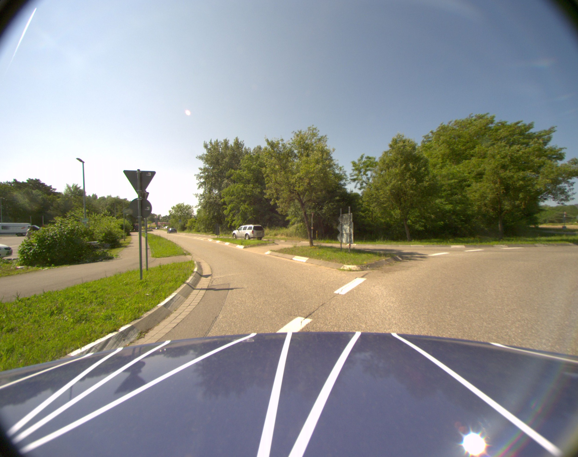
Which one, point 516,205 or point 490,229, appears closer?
point 516,205

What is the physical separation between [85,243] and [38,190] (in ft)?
296

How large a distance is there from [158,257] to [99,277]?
4.75 m

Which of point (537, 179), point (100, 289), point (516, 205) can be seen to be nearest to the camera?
point (100, 289)

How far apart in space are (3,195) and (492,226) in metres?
101

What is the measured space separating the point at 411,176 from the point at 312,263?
1165 centimetres

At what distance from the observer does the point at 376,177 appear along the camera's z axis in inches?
651

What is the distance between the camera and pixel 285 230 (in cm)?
2950

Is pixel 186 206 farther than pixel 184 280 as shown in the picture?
Yes

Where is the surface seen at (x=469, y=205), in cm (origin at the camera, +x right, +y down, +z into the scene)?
(1380, -198, 1565)

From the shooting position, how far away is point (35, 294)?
19.2ft

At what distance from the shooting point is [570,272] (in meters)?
6.48

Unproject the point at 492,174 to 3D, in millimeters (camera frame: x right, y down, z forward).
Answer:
(14831, -4131, 14872)

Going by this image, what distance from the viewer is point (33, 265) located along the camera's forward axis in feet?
33.8

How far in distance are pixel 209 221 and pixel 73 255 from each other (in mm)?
33907

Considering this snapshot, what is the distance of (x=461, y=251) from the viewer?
12.2 m

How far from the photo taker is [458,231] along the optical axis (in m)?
20.9

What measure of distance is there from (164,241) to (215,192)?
2556 centimetres

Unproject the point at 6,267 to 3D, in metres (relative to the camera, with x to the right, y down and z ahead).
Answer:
(-14.07, 1.84, 10.07)

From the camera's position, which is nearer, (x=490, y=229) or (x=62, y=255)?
(x=62, y=255)

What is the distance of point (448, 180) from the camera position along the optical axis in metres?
19.3

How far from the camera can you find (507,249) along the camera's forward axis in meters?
12.4

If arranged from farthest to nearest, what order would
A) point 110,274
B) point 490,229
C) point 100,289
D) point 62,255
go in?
1. point 490,229
2. point 62,255
3. point 110,274
4. point 100,289
